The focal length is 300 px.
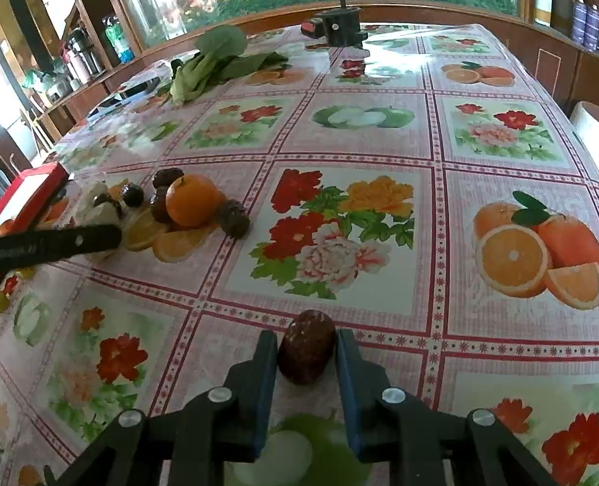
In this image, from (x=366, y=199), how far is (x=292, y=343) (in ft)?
0.33

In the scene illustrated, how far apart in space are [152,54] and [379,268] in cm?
157.5

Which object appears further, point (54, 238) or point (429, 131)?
point (429, 131)

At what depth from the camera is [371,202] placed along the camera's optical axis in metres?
0.17

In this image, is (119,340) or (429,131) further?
(429,131)

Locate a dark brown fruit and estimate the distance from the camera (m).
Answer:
[306, 353], 0.106 m

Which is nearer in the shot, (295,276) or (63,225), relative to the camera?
(295,276)

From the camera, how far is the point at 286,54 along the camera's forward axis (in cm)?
39.3

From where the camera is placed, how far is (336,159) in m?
0.20

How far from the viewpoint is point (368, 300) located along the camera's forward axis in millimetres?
134

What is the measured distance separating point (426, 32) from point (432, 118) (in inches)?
12.15

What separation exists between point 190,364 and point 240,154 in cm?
16.5

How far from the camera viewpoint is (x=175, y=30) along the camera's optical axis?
1.06 m

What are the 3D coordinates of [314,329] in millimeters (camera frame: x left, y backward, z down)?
(-6, -111, 33)

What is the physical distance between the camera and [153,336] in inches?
5.74

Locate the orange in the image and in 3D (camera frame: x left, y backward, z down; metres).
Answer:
(191, 200), at (0.066, -0.174, -0.026)

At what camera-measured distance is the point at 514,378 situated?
0.09m

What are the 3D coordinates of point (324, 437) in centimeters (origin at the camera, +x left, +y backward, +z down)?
(-1.0, -10.0, 7.6)

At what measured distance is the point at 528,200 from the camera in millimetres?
142
